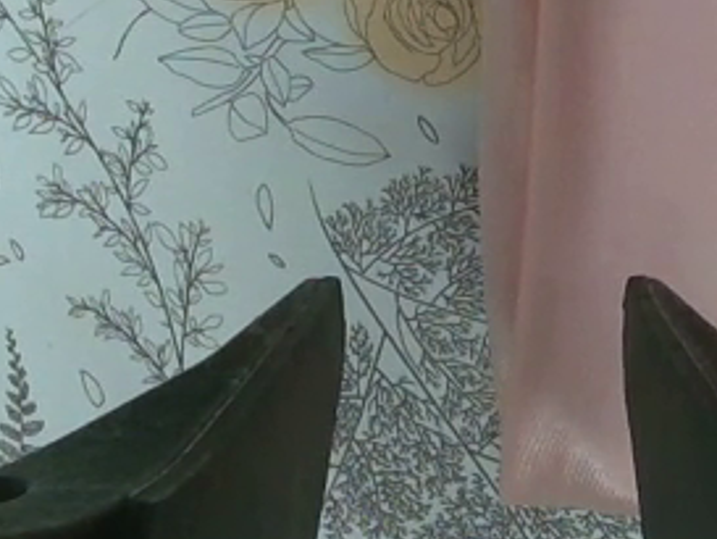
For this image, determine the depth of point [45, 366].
0.237 m

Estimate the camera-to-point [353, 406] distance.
0.216 m

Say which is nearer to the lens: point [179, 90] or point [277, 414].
point [277, 414]

